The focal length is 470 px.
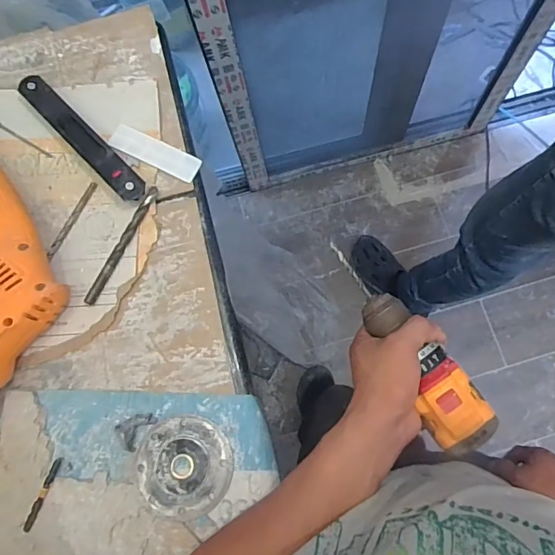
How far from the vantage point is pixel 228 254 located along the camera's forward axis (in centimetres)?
127.3

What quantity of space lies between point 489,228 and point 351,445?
641 millimetres

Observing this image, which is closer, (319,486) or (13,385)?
(319,486)

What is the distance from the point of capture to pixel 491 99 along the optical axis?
125.6 centimetres

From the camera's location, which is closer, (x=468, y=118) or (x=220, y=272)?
(x=220, y=272)

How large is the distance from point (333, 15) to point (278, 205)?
958 millimetres

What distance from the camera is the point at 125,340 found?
45.6cm

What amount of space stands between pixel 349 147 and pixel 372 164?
0.285ft

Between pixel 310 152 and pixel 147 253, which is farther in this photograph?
pixel 310 152

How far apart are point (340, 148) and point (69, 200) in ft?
3.481

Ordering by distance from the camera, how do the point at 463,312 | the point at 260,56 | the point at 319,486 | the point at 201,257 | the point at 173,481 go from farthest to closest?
the point at 260,56 > the point at 463,312 > the point at 201,257 > the point at 173,481 > the point at 319,486

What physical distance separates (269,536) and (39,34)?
56.3cm

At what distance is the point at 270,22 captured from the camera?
5.648 ft

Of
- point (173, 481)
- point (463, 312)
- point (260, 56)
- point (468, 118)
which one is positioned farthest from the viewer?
point (260, 56)

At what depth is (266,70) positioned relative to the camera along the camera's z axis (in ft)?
5.998

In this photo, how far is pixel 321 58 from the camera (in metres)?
1.931

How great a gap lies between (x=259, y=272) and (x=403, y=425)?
38.06 inches

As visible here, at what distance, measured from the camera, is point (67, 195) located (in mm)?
495

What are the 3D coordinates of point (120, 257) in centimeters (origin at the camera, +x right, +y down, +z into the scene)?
(-15.3, -2.1, 46.8)

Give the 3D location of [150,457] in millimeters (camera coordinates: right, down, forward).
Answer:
(-110, 158, 423)

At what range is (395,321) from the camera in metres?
0.420

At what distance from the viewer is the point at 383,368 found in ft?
1.256

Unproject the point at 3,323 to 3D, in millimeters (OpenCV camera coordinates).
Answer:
(-227, 37, 406)
